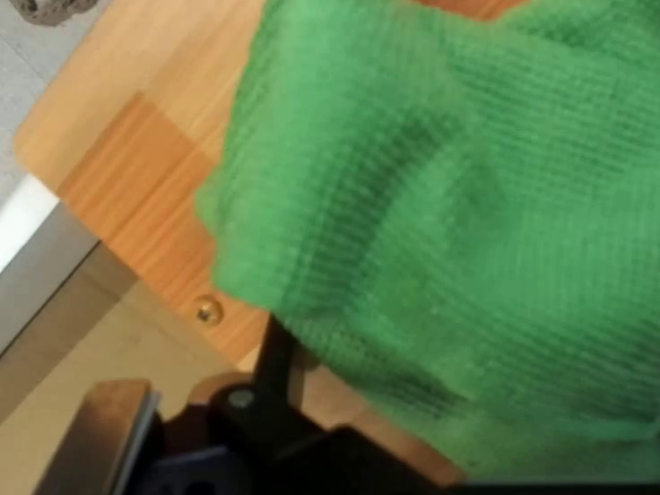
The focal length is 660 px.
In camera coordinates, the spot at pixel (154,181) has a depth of 7 inches.
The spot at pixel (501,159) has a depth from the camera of 5 inches.
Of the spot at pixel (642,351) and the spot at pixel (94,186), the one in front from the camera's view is the spot at pixel (642,351).
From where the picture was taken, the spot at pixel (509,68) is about 5 inches away.
